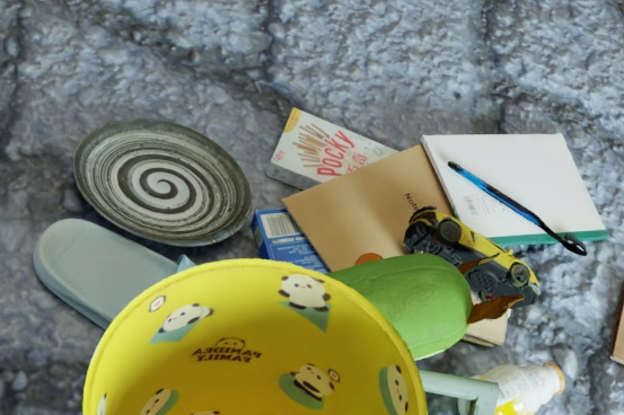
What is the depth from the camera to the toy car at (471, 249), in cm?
105.8
